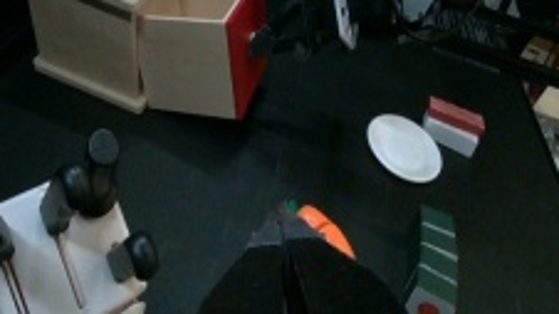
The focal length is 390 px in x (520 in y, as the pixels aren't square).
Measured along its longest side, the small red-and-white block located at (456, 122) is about 69 mm.
